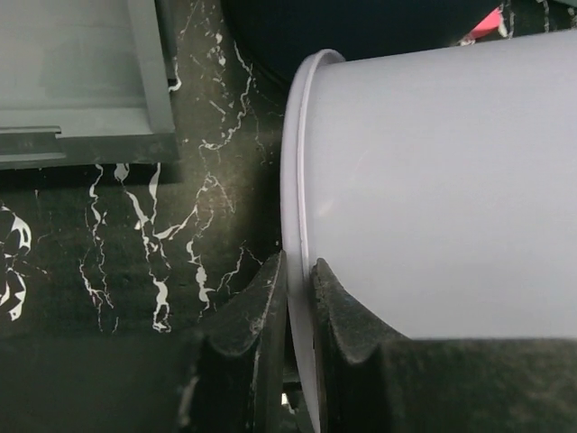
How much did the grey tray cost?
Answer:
Can't tell from the photo.
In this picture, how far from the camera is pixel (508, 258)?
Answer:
~5.1 inches
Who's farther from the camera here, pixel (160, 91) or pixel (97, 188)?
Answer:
pixel (97, 188)
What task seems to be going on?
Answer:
Gripping a white container's rim.
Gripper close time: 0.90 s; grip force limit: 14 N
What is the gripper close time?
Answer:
The gripper close time is 0.90 s.
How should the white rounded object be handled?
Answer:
Hold it gently but firmly by the rim so it doesn't slip or get squashed.
